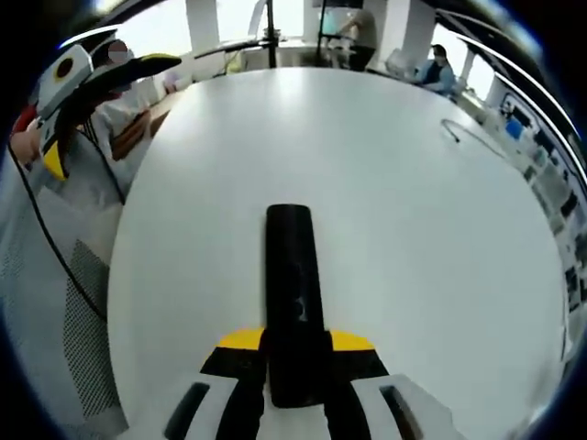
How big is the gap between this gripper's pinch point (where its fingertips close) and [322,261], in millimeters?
42

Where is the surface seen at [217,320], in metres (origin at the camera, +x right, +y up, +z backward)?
(-0.055, -0.061, -0.123)

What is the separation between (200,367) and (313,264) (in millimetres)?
113

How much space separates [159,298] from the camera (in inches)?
4.99

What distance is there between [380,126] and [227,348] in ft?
1.142

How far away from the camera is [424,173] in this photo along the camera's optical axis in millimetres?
209

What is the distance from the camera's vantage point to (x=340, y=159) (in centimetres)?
20.9

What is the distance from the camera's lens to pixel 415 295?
0.439ft

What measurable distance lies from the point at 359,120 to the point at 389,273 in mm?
253

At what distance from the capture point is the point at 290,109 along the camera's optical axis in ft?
0.899

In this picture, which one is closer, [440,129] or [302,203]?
[302,203]

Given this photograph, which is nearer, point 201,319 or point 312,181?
point 201,319

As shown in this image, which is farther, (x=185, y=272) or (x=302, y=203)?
(x=302, y=203)

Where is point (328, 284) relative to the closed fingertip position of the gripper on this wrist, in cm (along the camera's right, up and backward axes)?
(1.4, 1.9, -1.2)

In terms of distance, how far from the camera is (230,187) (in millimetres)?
183

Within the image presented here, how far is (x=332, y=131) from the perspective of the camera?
0.790 feet

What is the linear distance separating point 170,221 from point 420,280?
0.239 meters

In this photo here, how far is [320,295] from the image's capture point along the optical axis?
0.404 ft

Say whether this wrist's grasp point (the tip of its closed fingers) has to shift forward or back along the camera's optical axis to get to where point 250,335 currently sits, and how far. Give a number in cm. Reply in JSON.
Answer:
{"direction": "back", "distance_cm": 3.4}

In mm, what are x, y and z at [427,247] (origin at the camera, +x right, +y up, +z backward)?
(129, -12, -156)

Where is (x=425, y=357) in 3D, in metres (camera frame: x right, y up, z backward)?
(0.106, -0.099, -0.107)

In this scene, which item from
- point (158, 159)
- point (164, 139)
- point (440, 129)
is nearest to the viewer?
point (158, 159)

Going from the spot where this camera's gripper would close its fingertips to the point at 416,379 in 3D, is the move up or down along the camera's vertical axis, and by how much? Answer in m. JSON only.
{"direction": "down", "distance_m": 0.059}

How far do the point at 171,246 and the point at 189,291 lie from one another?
4.8cm

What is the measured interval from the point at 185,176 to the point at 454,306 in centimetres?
31.4

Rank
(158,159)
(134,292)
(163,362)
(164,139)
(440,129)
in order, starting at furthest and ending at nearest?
(440,129) → (164,139) → (158,159) → (134,292) → (163,362)

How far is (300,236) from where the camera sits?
136mm
